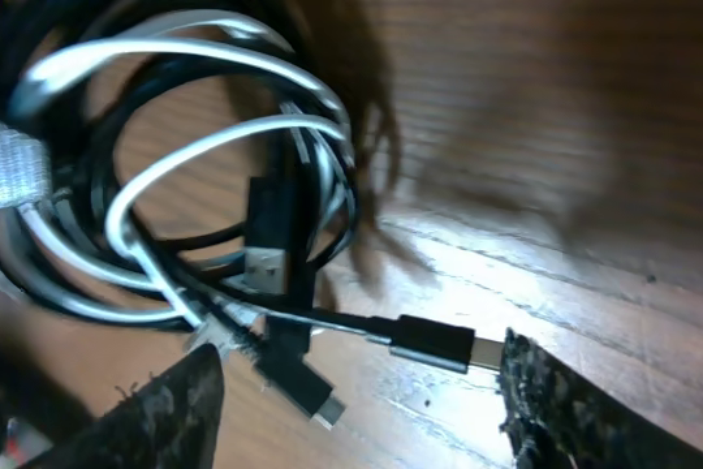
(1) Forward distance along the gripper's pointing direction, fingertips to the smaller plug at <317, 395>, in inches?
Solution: 0.4 inches
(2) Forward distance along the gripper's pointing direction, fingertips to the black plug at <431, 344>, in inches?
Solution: 0.4 inches
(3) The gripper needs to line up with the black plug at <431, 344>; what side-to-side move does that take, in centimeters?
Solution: 2.0 centimeters to the right
